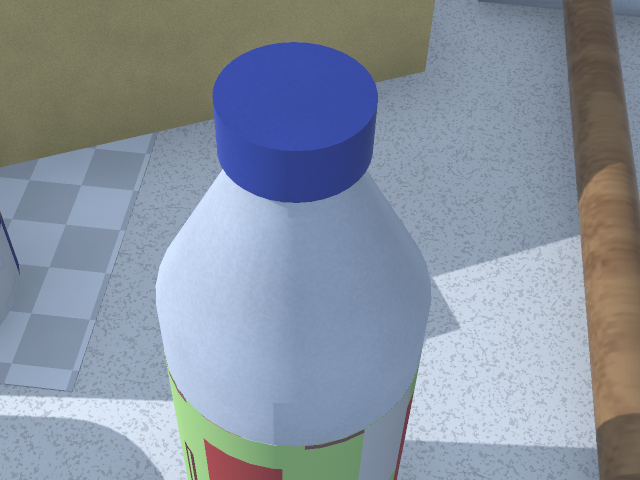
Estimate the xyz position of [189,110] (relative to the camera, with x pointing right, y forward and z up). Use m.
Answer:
(-0.060, 0.424, 0.060)

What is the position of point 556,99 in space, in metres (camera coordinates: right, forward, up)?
(0.115, 0.449, 0.069)

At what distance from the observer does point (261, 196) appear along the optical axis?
0.550 ft

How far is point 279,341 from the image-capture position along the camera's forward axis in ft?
0.603

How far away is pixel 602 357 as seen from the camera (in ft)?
1.077

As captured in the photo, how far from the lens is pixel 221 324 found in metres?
0.187

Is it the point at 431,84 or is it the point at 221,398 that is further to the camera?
the point at 431,84

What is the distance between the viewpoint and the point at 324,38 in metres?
0.421

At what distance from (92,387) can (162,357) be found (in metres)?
0.028

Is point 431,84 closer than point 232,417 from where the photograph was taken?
No

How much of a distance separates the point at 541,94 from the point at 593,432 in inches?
7.29

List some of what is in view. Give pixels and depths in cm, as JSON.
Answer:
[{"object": "bottle", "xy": [293, 283], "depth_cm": 17.9}]

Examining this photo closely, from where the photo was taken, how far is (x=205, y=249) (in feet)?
0.611

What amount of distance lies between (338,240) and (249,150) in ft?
0.093

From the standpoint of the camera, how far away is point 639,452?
298 mm

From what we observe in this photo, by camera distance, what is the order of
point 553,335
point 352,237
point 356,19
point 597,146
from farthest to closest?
point 356,19, point 597,146, point 553,335, point 352,237

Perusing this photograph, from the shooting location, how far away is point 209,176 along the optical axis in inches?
16.12

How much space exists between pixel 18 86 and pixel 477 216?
7.90 inches
